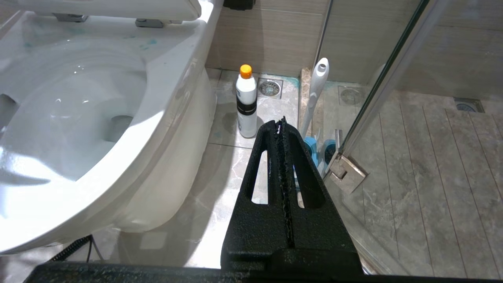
**How far off is the toilet bowl from whoever took this picture?**
46.5 cm.

**How wide does the hand have to open to take the cleaner?**
5.9 cm.

**How far is the cleaner from me, looking through this camera?**
74.7 cm.

